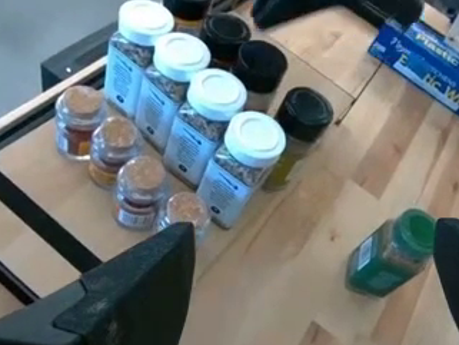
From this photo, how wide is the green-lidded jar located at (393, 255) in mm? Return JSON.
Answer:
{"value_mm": 53}
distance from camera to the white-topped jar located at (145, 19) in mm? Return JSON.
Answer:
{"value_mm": 380}
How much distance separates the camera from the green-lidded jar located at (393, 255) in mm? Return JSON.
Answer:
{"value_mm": 411}
